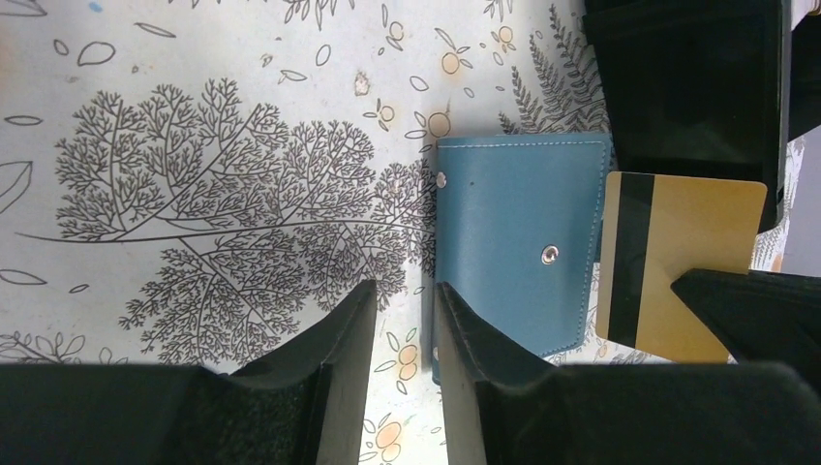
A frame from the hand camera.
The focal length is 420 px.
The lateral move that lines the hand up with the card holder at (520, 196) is 4.3 cm to the right.
